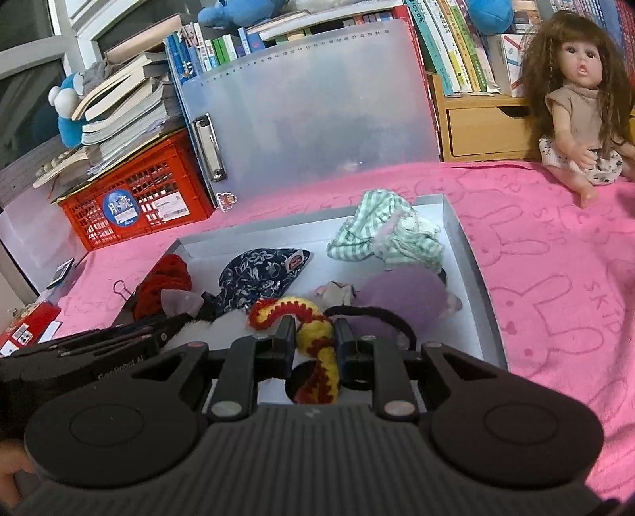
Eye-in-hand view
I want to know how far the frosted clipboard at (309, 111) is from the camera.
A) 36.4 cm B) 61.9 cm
A
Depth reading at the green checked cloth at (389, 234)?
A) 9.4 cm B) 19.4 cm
B
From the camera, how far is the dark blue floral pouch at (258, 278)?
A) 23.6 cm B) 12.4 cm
A
